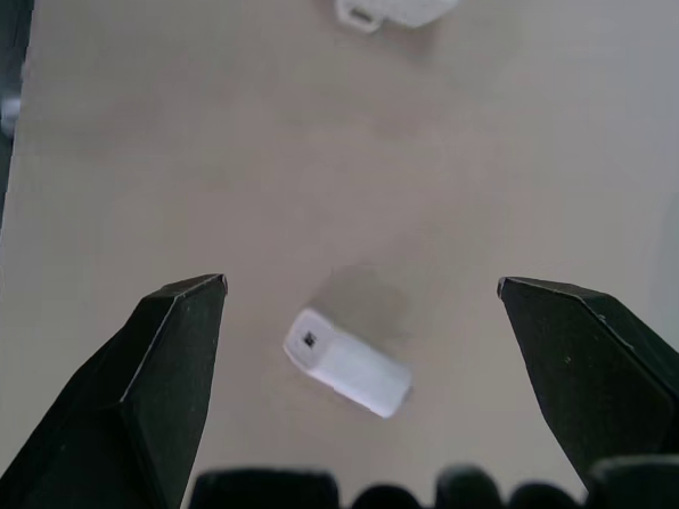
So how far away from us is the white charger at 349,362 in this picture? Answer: 19.0 cm
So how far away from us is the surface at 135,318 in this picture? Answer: 7.0 cm
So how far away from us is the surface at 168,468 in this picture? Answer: 6.8 cm
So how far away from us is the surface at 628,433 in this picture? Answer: 6.6 cm
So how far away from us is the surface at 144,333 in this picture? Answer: 6.7 cm
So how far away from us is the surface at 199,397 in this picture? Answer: 8.7 cm
